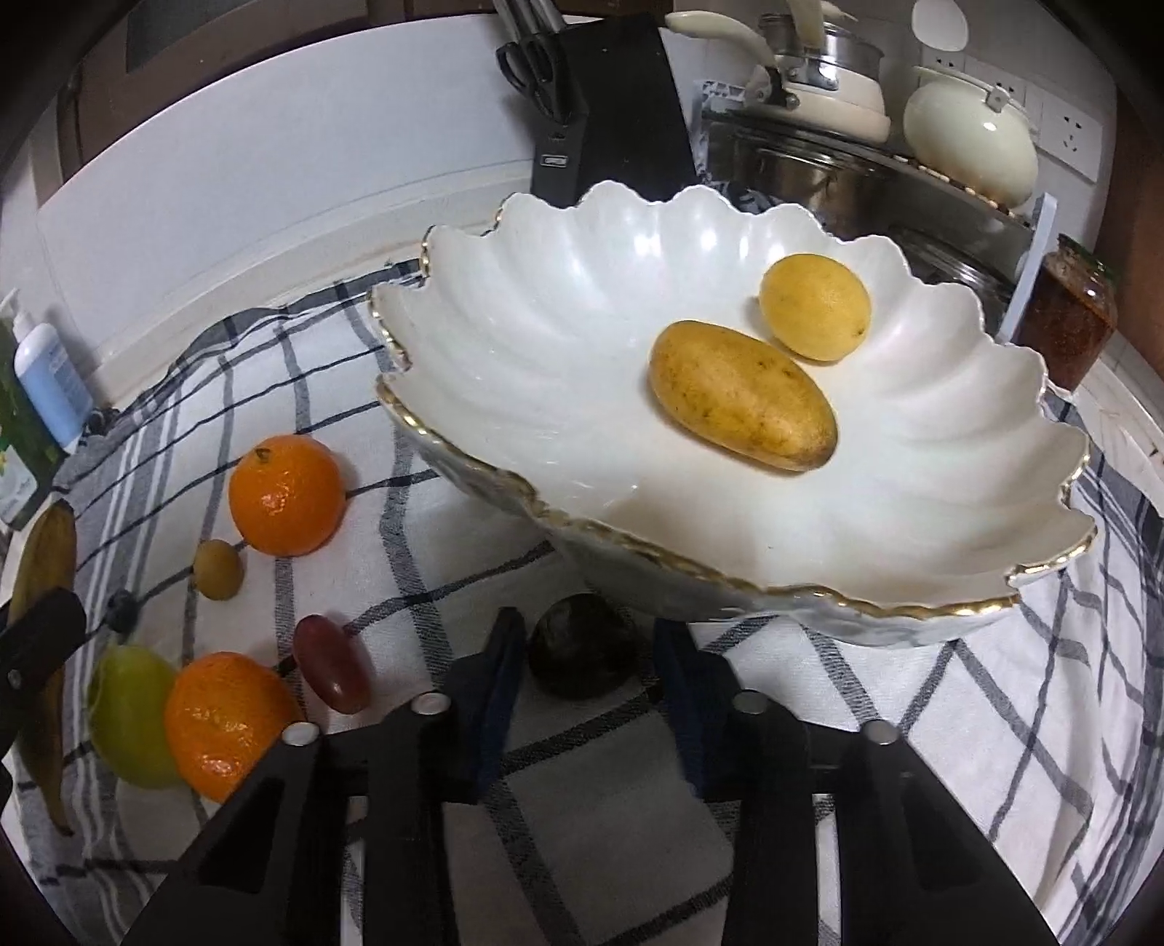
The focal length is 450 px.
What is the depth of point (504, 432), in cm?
14.9
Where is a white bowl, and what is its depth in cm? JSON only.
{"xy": [935, 507], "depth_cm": 13.7}
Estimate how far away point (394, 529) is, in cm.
15.3
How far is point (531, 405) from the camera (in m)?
0.174
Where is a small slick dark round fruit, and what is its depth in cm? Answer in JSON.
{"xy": [583, 652], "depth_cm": 10.7}
